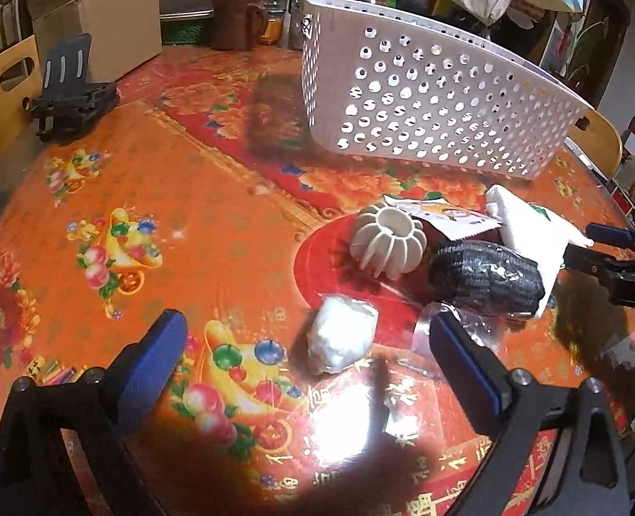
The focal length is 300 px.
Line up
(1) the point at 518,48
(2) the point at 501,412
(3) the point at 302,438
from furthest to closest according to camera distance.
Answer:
(1) the point at 518,48 > (3) the point at 302,438 > (2) the point at 501,412

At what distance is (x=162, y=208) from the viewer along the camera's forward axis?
180 millimetres

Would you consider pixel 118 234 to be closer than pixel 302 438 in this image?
No

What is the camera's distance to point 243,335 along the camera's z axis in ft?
0.464

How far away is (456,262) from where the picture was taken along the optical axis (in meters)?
0.138

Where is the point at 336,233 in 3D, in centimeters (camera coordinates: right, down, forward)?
(1.2, -1.5, 19.1)

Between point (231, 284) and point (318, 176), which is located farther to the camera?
point (318, 176)

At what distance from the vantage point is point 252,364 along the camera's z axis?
0.437ft

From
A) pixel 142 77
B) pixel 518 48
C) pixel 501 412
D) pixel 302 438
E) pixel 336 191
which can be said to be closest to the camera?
pixel 501 412

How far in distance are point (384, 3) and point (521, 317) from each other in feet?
2.233

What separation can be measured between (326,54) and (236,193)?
114 millimetres

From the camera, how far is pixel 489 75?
0.159m

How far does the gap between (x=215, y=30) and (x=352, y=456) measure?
58.9 centimetres

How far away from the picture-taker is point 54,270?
135 millimetres

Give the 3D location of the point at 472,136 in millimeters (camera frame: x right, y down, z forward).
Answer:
(131, -98, 211)

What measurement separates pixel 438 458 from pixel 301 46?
0.586 m

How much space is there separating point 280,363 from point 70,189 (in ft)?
0.697

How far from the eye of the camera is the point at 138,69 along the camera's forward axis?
341mm

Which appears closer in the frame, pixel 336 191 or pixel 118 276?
pixel 118 276

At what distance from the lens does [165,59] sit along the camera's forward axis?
37.0cm

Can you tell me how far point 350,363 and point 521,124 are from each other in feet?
0.790

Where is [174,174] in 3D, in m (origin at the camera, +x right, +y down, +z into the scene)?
(-0.109, -0.062, 0.202)

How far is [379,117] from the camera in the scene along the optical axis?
0.196m
